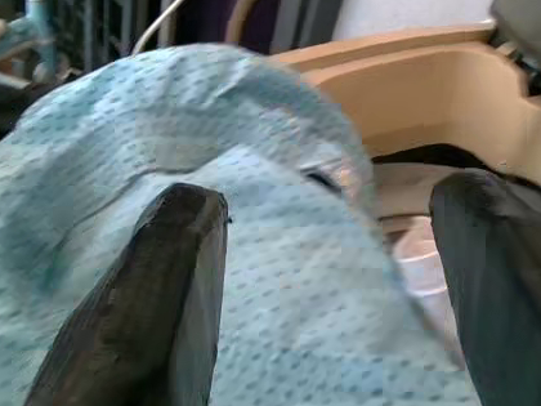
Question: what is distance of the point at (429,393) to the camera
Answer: 14.3 centimetres

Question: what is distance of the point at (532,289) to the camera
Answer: 6.4 centimetres

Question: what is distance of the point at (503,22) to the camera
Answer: 46.2 centimetres

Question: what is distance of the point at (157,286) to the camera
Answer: 6.7 centimetres

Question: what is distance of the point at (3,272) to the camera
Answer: 17.4 centimetres

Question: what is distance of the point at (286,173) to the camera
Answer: 22.1 centimetres

